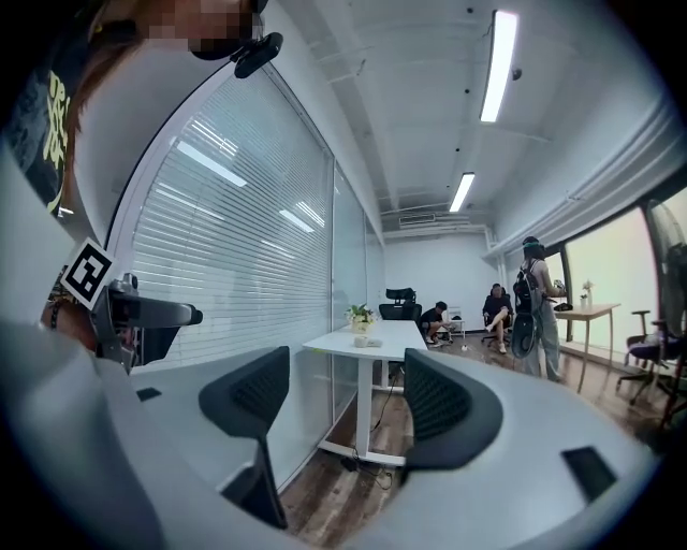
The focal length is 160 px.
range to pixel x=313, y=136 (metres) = 1.1
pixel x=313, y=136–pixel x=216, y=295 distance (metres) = 1.4
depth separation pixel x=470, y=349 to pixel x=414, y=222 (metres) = 1.5
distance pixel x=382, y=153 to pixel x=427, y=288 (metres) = 3.4
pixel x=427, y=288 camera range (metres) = 4.0
